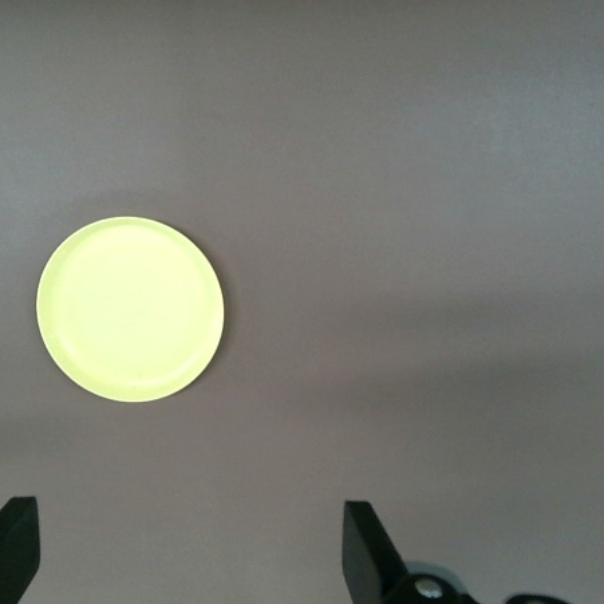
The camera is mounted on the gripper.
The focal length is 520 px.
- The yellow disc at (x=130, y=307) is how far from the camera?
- 52.8 centimeters from the camera.
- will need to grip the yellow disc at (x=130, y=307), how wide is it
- 19.0 centimeters
